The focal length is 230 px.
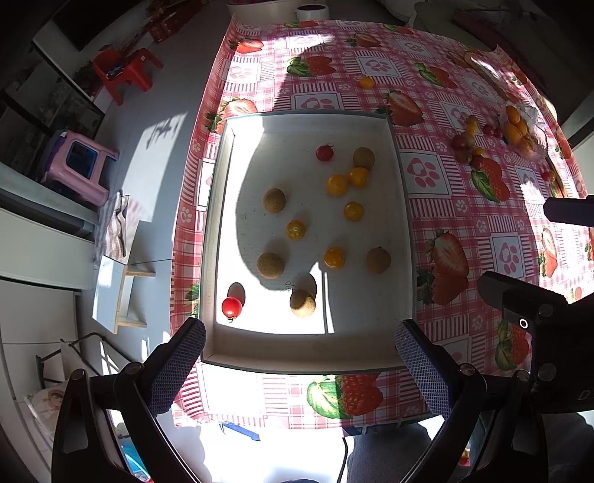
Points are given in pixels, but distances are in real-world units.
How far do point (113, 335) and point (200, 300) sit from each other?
1091 millimetres

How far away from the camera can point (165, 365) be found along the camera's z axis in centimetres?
6.5

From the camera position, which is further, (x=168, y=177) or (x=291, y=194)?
(x=168, y=177)

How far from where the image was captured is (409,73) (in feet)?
0.961

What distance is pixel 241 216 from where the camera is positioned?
253 millimetres

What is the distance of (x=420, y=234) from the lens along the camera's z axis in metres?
0.239

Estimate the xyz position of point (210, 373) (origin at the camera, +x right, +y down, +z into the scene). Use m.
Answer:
(-0.101, 0.136, 0.222)

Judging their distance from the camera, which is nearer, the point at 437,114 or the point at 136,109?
the point at 437,114

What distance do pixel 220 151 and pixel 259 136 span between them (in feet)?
0.205

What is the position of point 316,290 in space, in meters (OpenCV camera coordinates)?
(0.017, 0.038, 0.232)

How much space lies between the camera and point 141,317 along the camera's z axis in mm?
817

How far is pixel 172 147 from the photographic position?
3.206 feet

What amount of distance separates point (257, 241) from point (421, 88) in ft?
1.253

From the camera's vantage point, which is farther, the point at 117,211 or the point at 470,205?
the point at 117,211

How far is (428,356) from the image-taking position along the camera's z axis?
72mm

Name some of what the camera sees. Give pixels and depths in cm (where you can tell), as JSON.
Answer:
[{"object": "white tray", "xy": [219, 222], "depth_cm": 25.4}, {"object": "pink stool", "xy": [80, 167]}, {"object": "red chair", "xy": [126, 73]}]

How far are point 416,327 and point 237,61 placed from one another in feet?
1.585

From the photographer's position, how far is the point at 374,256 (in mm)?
217
